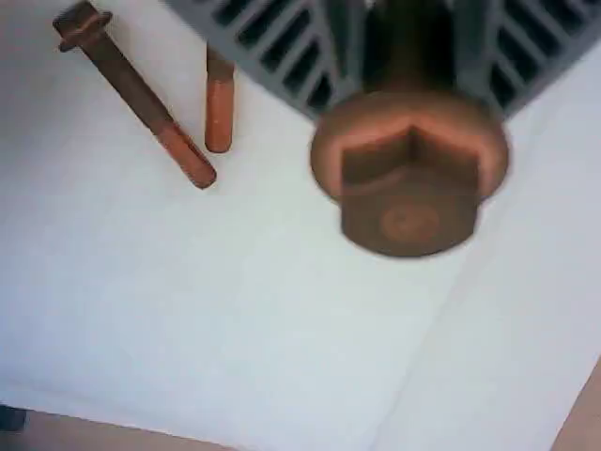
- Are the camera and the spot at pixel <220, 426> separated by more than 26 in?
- no
